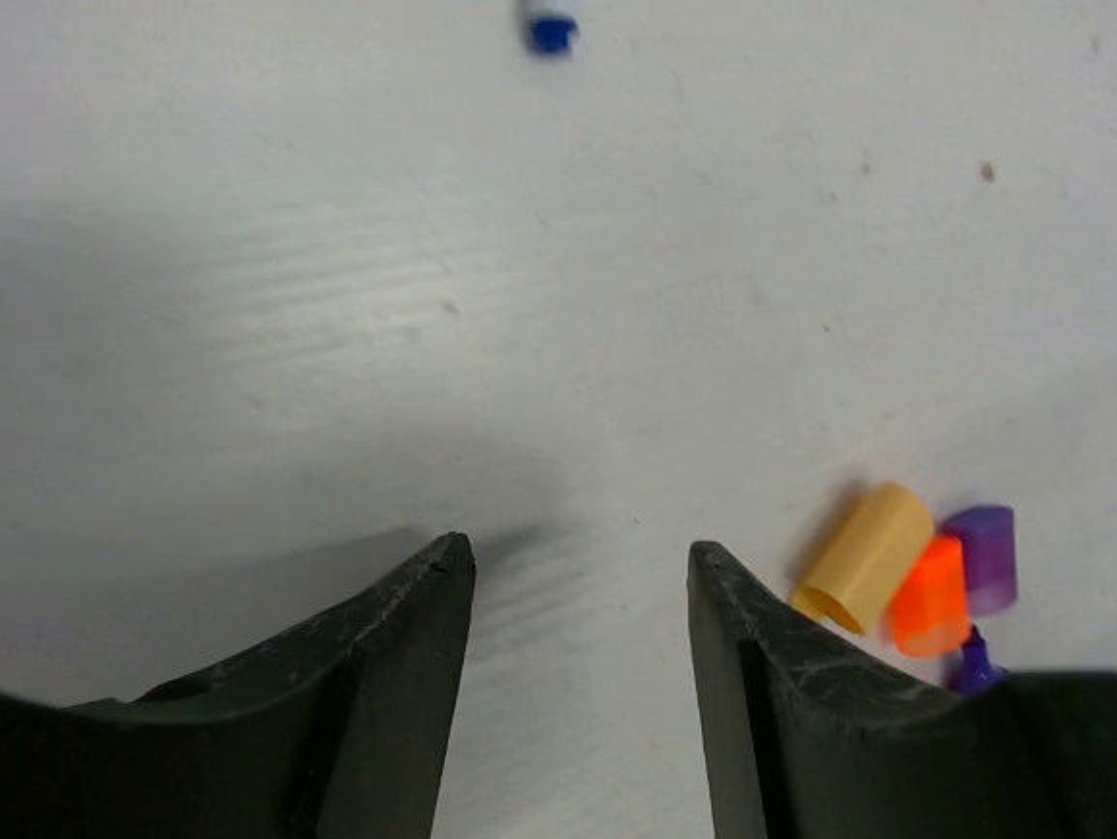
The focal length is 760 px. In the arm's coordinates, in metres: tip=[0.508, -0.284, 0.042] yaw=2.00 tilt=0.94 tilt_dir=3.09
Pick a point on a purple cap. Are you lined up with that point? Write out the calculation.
Purple cap: pixel (986, 526)
Spot straight below the gripper: (526, 538)
Error right in the image ≈ 0.153 m
Error up in the image ≈ -0.009 m
Image right, in the arm's axes = (cos(yaw), sin(yaw)) = (cos(2.00), sin(2.00)) = (-0.416, 0.909)
Image up, in the arm's axes = (-sin(yaw), cos(yaw)) = (-0.909, -0.416)
Move = error right * image right + error up * image up = 0.153 * (-0.416, 0.909) + (-0.009) * (-0.909, -0.416) = (-0.055, 0.143) m
Target = tip + move = (0.508, -0.284) + (-0.055, 0.143) = (0.453, -0.141) m
Distance to move = sqrt((-0.055)^2 + 0.143^2) = 0.153 m
Lined up (within 0.02 m)? 0.153 >= 0.02, so no
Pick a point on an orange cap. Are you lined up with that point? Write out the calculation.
Orange cap: pixel (930, 617)
Spot straight below the gripper: (526, 538)
Error right in the image ≈ 0.128 m
Error up in the image ≈ -0.035 m
Image right, in the arm's axes = (cos(yaw), sin(yaw)) = (cos(2.00), sin(2.00)) = (-0.416, 0.909)
Image up, in the arm's axes = (-sin(yaw), cos(yaw)) = (-0.909, -0.416)
Move = error right * image right + error up * image up = 0.128 * (-0.416, 0.909) + (-0.035) * (-0.909, -0.416) = (-0.021, 0.131) m
Target = tip + move = (0.508, -0.284) + (-0.021, 0.131) = (0.487, -0.153) m
Distance to move = sqrt((-0.021)^2 + 0.131^2) = 0.133 m
Lined up (within 0.02 m)? 0.133 >= 0.02, so no
